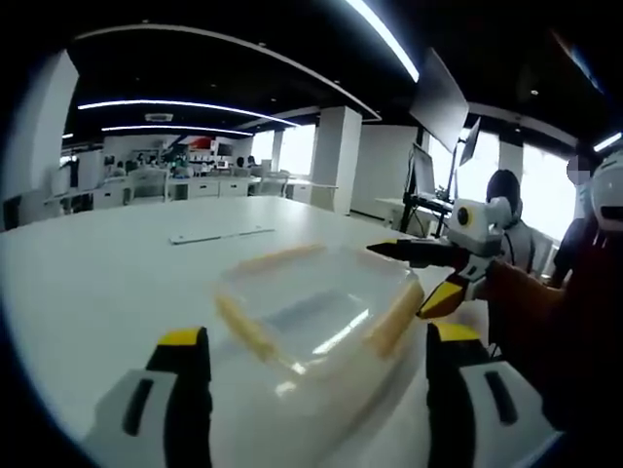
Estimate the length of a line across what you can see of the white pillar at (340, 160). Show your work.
Real size ≈ 105.9 cm
Edges: (314, 157), (357, 162)
Size in pixels = √((357 - 314)² + (162 - 157)²) = 43 px
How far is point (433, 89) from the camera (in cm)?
63.3
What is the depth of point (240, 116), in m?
5.29
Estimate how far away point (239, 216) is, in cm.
69.1
